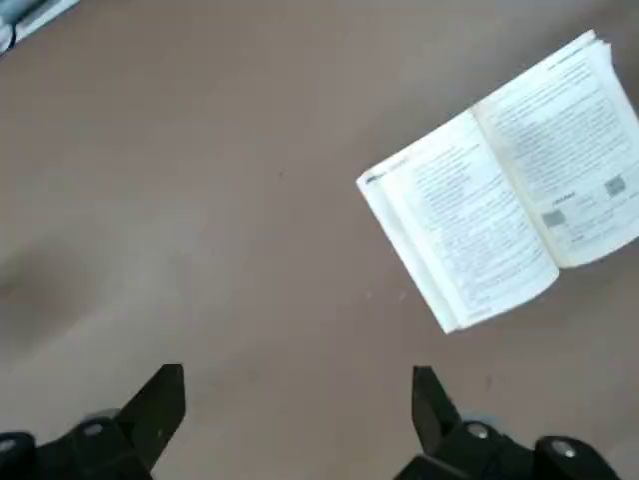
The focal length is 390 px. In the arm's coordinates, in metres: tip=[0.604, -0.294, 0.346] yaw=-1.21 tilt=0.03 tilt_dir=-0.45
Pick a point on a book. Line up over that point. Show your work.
Book: pixel (509, 240)
Going straight down, the gripper lands at: (314, 255)
Error right in the picture ~ 0.236 m
Error up in the picture ~ 0.020 m
Picture right, in the arm's axes = (cos(yaw), sin(yaw)) = (cos(-1.21), sin(-1.21)) = (0.353, -0.936)
Picture up, in the arm's axes = (-sin(yaw), cos(yaw)) = (0.936, 0.353)
Move = error right * picture right + error up * picture up = 0.236 * (0.353, -0.936) + 0.020 * (0.936, 0.353) = (0.102, -0.214) m
Goal = tip + move = (0.604, -0.294) + (0.102, -0.214) = (0.706, -0.508) m
Length of the move = sqrt(0.102**2 + (-0.214)**2) = 0.237 m
Lined up already (within 0.02 m)? 0.237 >= 0.02, so no
